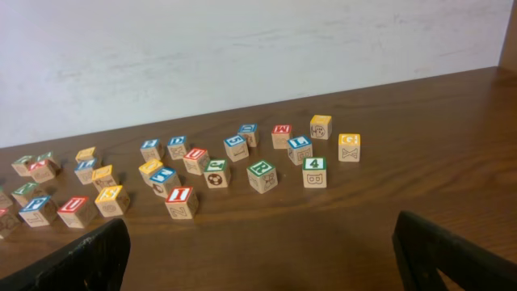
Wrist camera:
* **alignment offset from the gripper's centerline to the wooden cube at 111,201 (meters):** left: 0.197, down: 0.147
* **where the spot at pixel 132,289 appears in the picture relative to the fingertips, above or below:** below
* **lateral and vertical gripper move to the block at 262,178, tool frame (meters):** right: 0.008, down: 0.114
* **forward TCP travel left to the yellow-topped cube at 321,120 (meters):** 0.351
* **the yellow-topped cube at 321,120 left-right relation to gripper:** right
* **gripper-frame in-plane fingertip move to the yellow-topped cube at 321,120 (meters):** right: 0.110, down: 0.077
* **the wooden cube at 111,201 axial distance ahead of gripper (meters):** 0.217
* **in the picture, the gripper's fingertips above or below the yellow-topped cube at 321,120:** below
